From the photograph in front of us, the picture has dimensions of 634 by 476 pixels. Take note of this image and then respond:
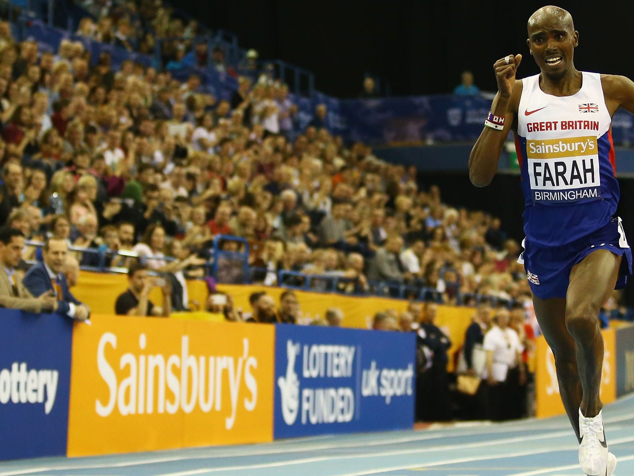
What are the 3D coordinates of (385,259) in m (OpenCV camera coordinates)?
(1.09, 0.35, 19.54)

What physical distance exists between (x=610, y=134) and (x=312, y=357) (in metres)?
9.27

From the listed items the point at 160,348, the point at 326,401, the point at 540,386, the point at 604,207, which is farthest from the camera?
the point at 540,386

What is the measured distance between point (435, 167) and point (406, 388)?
14.9 meters

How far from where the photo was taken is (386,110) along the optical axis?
31.4 m

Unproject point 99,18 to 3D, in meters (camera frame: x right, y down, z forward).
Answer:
(-4.26, -4.29, 23.99)

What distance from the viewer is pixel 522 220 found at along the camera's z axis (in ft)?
106

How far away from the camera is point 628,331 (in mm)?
24030

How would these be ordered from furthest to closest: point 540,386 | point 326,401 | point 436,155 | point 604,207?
point 436,155
point 540,386
point 326,401
point 604,207

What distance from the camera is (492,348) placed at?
18.9m

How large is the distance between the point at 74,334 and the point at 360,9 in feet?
83.2

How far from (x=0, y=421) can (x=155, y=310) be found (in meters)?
2.53

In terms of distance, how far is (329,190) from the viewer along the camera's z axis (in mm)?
21177

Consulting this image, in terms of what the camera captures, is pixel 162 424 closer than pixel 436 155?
Yes

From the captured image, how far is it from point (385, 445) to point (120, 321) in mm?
3535

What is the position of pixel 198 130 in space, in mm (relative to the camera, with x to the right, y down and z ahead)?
(-1877, -1702, 19335)

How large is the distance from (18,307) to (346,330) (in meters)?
5.80

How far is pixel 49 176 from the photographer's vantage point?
13851 millimetres

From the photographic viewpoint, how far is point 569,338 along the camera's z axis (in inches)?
241

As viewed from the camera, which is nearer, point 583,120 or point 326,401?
point 583,120

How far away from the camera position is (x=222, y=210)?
51.4 feet

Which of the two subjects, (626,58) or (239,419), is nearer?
(239,419)

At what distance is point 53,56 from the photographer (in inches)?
699
